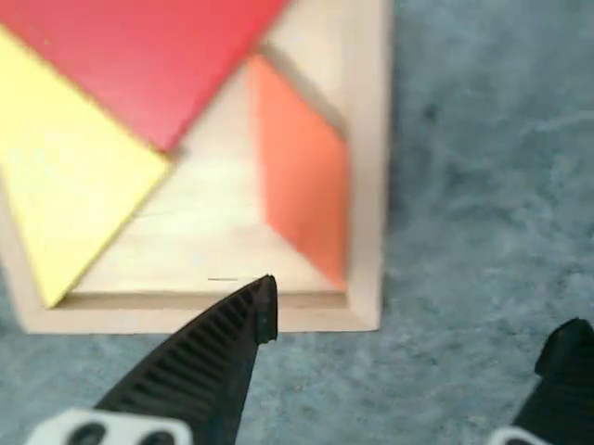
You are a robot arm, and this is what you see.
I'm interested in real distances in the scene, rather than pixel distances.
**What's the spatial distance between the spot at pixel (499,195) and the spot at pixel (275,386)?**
0.109 m

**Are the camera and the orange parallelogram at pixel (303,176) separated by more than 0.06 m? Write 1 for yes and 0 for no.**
1

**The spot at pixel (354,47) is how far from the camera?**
0.119 m

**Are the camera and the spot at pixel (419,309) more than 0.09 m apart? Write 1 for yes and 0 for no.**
1

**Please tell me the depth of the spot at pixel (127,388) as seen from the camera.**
0.080 m

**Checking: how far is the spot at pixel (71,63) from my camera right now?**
0.117 m

